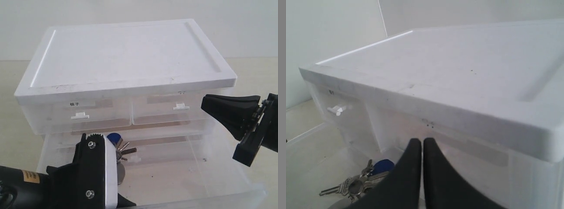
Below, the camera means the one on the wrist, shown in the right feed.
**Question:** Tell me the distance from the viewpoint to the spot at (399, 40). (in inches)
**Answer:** Close to 17 in.

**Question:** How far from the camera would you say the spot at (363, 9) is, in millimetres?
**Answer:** Around 918 mm.

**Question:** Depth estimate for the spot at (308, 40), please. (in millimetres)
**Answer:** I'd say 796 mm.

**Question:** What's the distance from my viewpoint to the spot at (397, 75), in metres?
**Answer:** It's about 0.24 m away.

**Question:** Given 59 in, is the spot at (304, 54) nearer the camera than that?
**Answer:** Yes

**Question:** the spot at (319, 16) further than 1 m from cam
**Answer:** No

